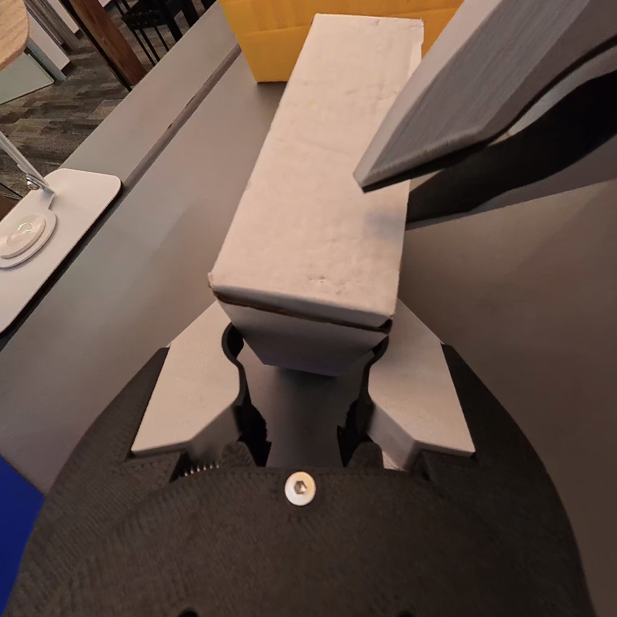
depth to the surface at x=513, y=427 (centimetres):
6.4
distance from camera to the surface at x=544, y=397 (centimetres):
13.7
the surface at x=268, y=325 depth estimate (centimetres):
8.6
